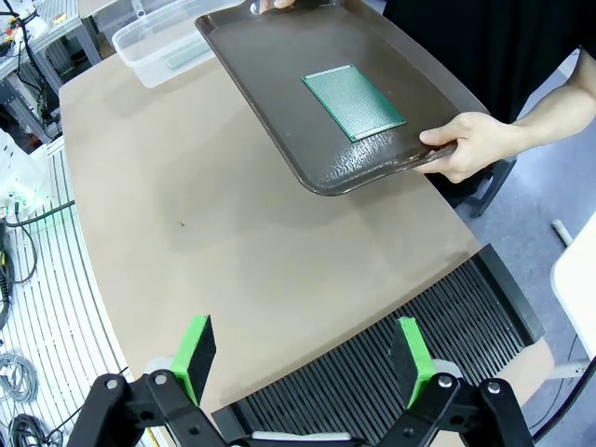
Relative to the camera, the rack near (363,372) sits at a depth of 0.429m.
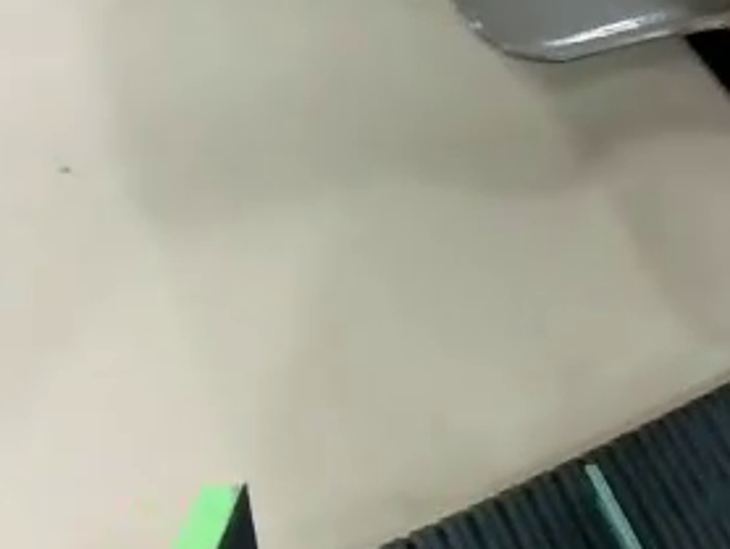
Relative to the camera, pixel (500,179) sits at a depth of 0.564m.
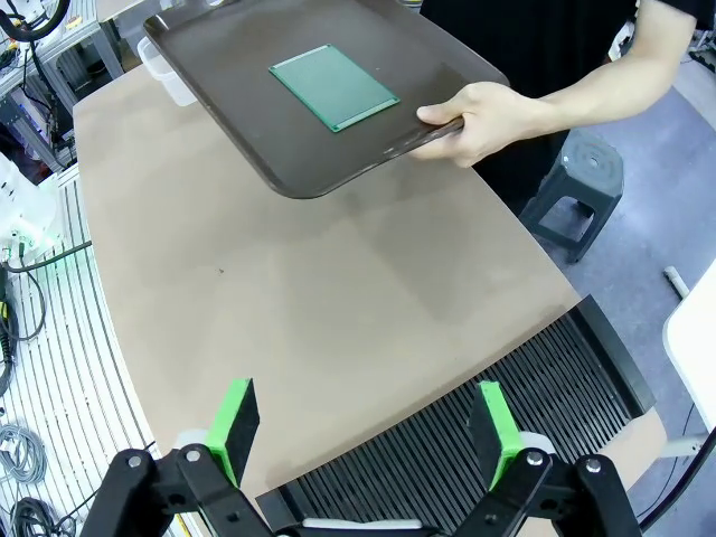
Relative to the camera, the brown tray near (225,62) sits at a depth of 0.435m.
